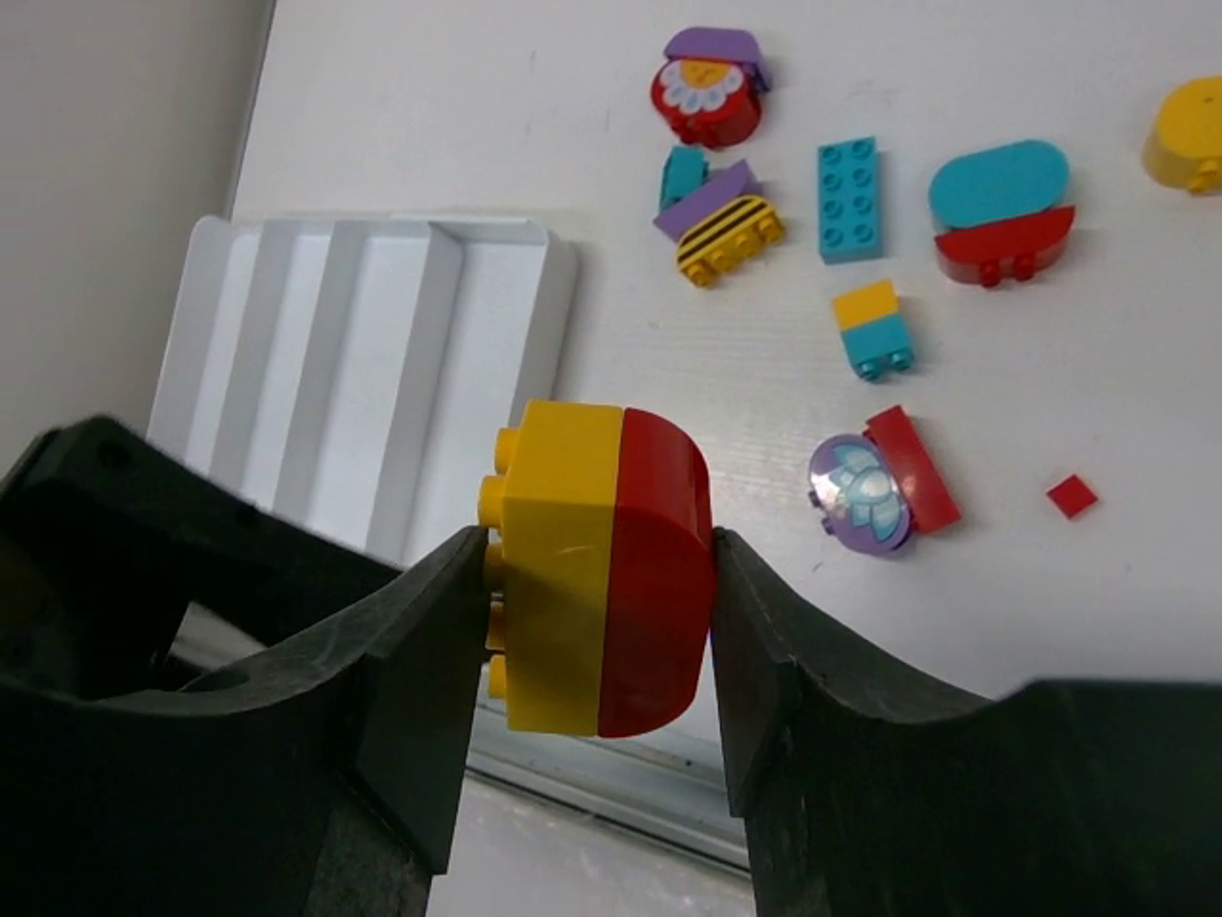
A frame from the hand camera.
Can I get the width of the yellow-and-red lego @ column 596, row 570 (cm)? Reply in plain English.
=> Around 4.0cm, I'd say.
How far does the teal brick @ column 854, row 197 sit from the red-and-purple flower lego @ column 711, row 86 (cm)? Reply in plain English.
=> They're about 11.3cm apart.
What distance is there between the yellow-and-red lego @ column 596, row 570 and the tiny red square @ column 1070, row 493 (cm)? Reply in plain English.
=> It comes to 31.6cm.
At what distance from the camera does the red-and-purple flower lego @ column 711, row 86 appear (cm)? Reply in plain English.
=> Maybe 44.0cm.
